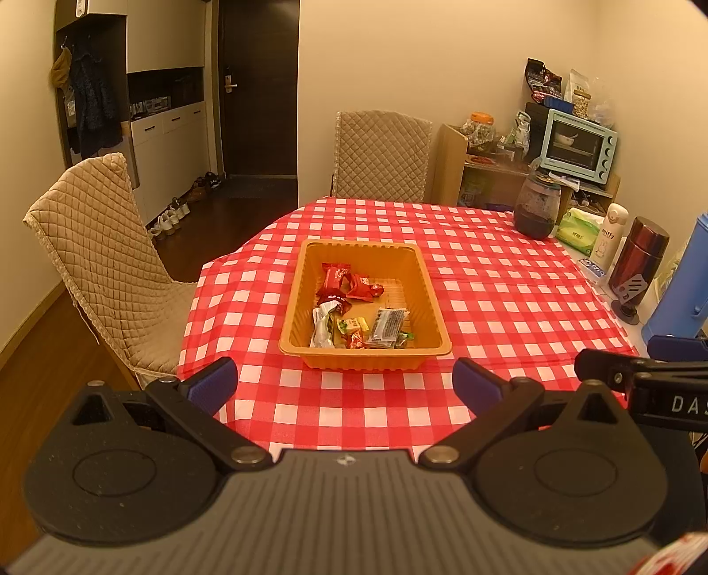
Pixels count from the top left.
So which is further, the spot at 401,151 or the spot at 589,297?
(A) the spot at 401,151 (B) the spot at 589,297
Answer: (A) the spot at 401,151
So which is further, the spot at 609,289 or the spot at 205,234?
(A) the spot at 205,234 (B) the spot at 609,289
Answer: (A) the spot at 205,234
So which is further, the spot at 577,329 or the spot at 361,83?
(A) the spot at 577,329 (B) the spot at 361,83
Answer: (B) the spot at 361,83
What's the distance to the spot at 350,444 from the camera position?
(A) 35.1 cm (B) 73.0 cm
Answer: (A) 35.1 cm
